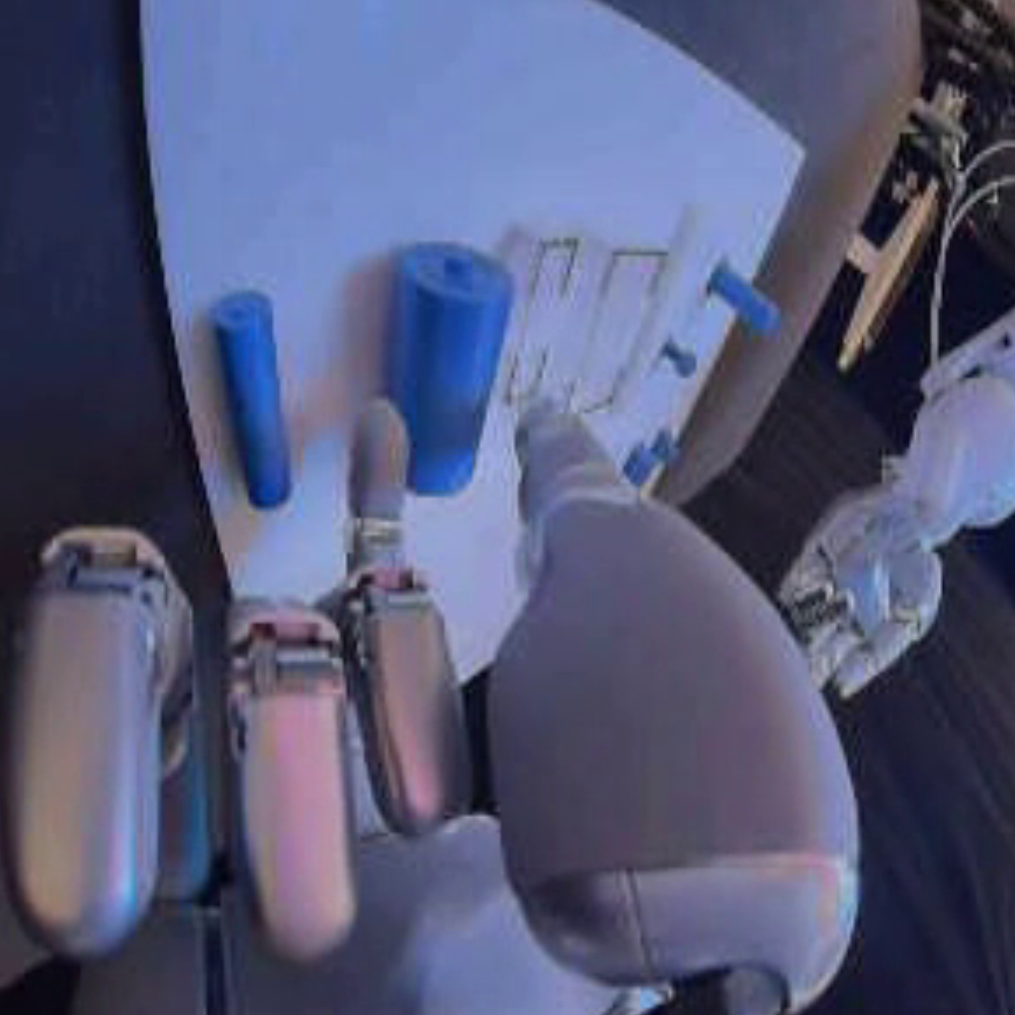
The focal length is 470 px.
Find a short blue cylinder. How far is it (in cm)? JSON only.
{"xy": [453, 306], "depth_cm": 11.4}
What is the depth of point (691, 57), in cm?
14.0
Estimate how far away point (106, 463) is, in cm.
10.4
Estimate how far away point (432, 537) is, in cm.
23.5
